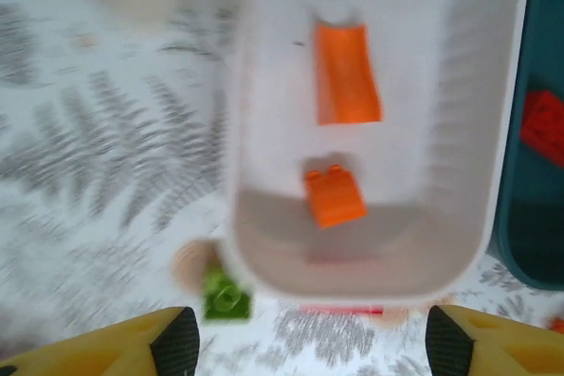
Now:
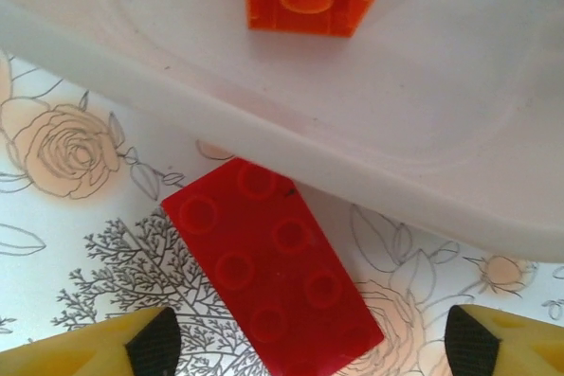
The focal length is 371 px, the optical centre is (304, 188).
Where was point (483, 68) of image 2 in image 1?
[409, 184]
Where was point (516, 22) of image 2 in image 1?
[417, 161]
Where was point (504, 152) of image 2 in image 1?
[425, 222]
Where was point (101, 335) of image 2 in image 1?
on the gripper
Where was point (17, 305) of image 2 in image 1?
[260, 336]
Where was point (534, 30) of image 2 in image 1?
[425, 163]
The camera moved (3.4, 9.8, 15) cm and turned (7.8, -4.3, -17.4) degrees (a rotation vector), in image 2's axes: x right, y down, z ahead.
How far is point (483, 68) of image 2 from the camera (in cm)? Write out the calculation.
Match in image 1: (409, 184)
Lens distortion: small
With the camera's turn undone = (409, 184) rotated by (-7.8, 4.3, 17.4) degrees = (430, 272)
Disparity in y = 272 - 68 = 204 px
Pixels from centre = 272 - 188 = 84 px
Depth = (focal length × move down - pixels from centre × move ahead) / disparity = (371 × 9.8 - 84 × 15) / 204 = (3635.8 - 1260) / 204 = 2375.8 / 204 = 11.6 cm
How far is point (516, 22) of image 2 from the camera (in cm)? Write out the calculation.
Match in image 1: (417, 161)
Lens distortion: small
With the camera's turn undone = (417, 161) rotated by (-7.8, 4.3, 17.4) degrees = (444, 251)
Disparity in y = 251 - 22 = 229 px
Pixels from centre = 251 - 188 = 63 px
Depth = (focal length × move down - pixels from centre × move ahead) / disparity = (371 × 9.8 - 63 × 15) / 229 = (3635.8 - 945) / 229 = 2690.8 / 229 = 11.8 cm
